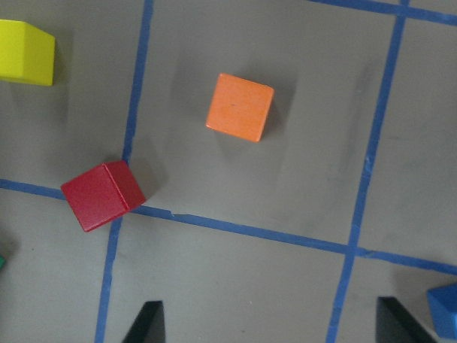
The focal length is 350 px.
Prompt: Left or right: which direction should I push the red block at 106,192 to widen its gap from the photo's centre line?
Response: left

Prompt: To close up the packing gap between the gripper and the blue block at 455,304, which direction should the blue block at 455,304 be pushed, as seen from the camera, left or right?
Response: left

Prompt: If air were blown at the red block at 106,192 from the outside inward toward the photo's middle, which way would the red block at 106,192 be pushed, right or left?
Response: right

Prompt: When laying out callouts, which side of the blue block at 455,304, right or left, is nearer the gripper?
Response: left

